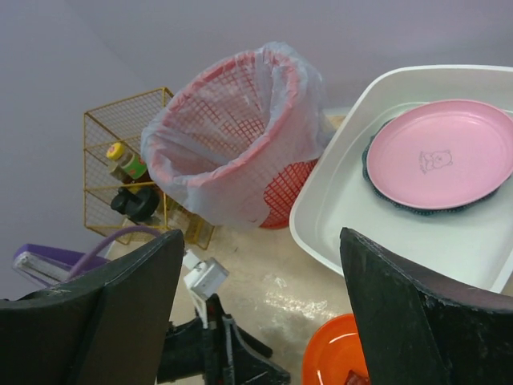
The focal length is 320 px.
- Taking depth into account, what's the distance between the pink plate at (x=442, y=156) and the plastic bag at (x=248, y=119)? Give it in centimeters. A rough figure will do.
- 32 cm
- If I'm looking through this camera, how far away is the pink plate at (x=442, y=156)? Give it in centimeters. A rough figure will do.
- 47 cm
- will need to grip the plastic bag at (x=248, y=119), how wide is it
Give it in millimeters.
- 263 mm
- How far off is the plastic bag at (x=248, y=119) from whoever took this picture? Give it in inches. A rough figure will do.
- 23 in
